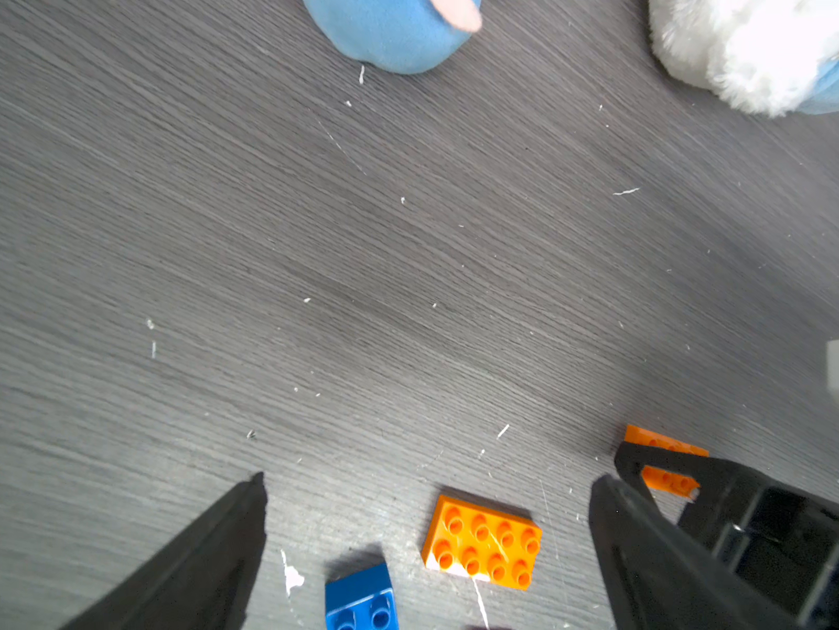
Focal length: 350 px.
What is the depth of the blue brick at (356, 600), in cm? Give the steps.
Actual size ≈ 3.1 cm
Opposite edges: (325, 605), (393, 595)
Apparent size = √((393 − 325)² + (605 − 595)²) = 69 px
Depth = focal length × actual size ÷ apparent size = 350 × 3.1 ÷ 69 = 15.7 cm
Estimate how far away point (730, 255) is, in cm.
27.0
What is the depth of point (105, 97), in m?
0.16
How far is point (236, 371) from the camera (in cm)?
16.7
